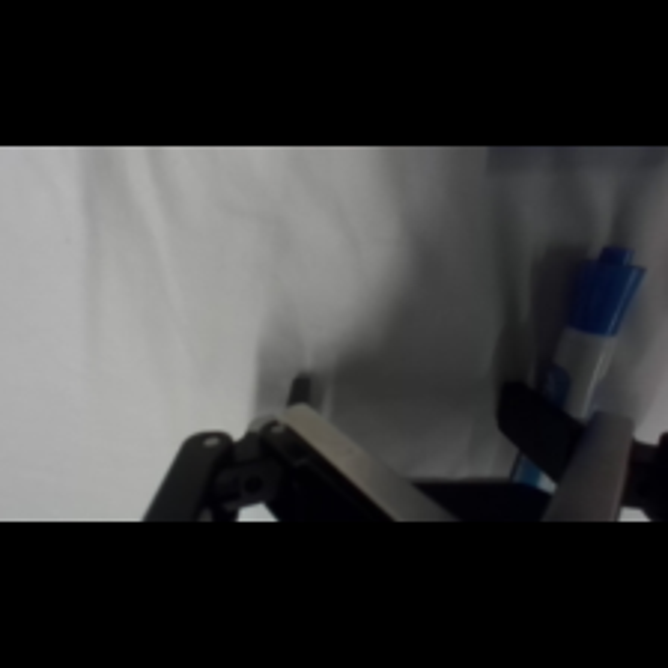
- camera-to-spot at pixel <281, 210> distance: 13.6 centimeters
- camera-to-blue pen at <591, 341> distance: 12.0 centimeters
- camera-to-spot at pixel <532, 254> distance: 13.0 centimeters
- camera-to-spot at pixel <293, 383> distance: 14.8 centimeters
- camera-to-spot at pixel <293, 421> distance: 10.4 centimeters
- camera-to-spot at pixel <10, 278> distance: 15.7 centimeters
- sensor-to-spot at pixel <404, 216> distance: 13.1 centimeters
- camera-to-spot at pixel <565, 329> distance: 12.8 centimeters
